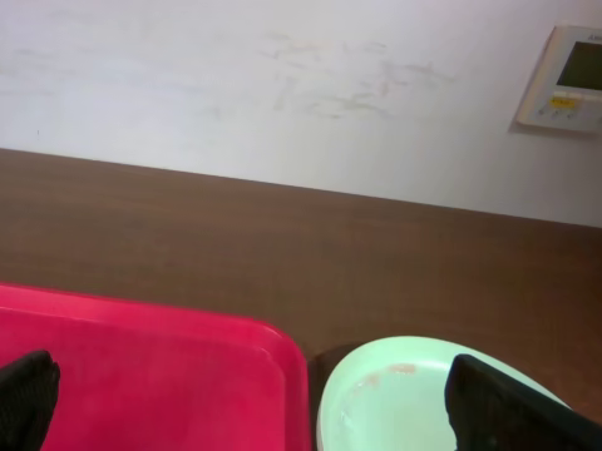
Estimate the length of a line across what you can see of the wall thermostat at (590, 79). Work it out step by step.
Physical size ~ 12.5 cm
Edge pixels: (585, 130), (596, 29)
Size in the image = sqrt((596 - 585)**2 + (130 - 29)**2) = 102 px
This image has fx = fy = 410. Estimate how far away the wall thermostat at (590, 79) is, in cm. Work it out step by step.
Distance = focal length * physical size / size in the image = 410 * 12.5 / 102 = 50.2 cm
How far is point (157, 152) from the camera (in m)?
0.609
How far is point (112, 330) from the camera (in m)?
0.325
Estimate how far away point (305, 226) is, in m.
0.516
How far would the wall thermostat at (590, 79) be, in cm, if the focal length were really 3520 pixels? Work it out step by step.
Distance = focal length * physical size / size in the image = 3520 * 12.5 / 102 = 431.4 cm
